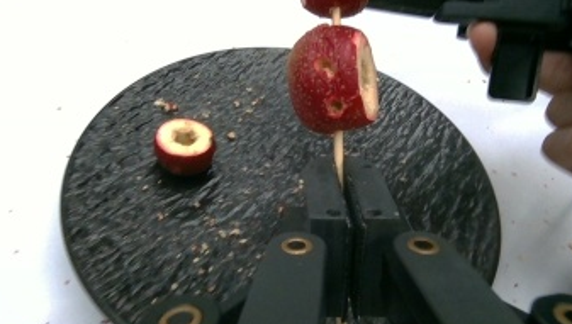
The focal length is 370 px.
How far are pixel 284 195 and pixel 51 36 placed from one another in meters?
0.22

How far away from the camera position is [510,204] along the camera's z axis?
211 mm

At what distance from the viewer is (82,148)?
0.18 meters

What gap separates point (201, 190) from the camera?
0.599ft

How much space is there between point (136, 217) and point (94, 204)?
0.02 m

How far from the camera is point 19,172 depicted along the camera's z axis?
19.2 cm

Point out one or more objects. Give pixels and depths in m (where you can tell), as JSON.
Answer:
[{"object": "plate", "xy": [136, 217], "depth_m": 0.163}, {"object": "skewer", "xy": [336, 145]}]

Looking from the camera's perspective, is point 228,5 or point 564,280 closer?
point 564,280

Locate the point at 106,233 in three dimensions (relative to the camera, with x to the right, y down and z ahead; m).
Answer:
(-0.073, 0.029, 0.152)

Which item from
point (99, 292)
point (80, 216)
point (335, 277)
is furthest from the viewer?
point (80, 216)

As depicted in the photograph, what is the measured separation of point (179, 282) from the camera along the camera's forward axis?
0.14 metres

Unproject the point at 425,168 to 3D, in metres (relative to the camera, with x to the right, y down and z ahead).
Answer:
(0.078, 0.004, 0.203)

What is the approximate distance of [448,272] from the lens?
0.06 metres

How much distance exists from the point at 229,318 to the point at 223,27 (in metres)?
0.29

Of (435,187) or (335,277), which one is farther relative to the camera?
(435,187)

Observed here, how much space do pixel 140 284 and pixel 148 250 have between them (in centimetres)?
1.7

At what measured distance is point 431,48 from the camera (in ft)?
1.09

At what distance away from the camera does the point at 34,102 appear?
0.751ft
